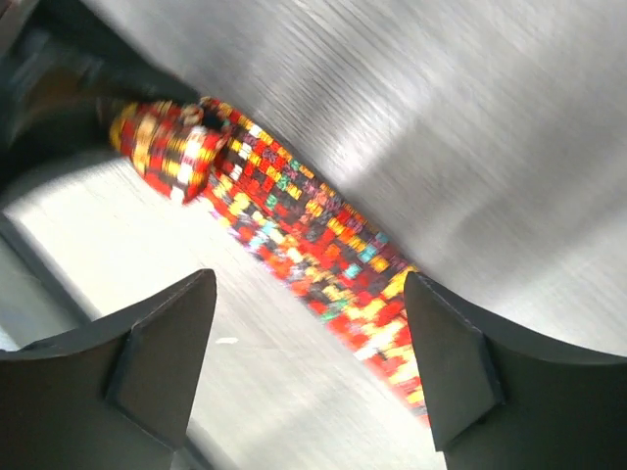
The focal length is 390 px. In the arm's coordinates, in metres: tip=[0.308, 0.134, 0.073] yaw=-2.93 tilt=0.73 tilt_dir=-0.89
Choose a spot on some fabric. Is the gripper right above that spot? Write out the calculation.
Fabric: at (338, 263)
Going straight down, the gripper lands at: (350, 245)
Gap right in the image ~ -0.006 m
Gap up in the image ~ -0.011 m
Image right, in the arm's axes = (cos(yaw), sin(yaw)) = (cos(-2.93), sin(-2.93)) = (-0.978, -0.210)
Image up, in the arm's axes = (-sin(yaw), cos(yaw)) = (0.210, -0.978)
Move = gap right * image right + gap up * image up = -0.006 * (-0.978, -0.210) + (-0.011) * (0.210, -0.978) = (0.004, 0.012) m
Target = tip + move = (0.308, 0.134) + (0.004, 0.012) = (0.312, 0.146) m
Length of the move = sqrt(0.004**2 + 0.012**2) = 0.013 m
Lined up (within 0.02 m)? 0.013 < 0.02, so yes
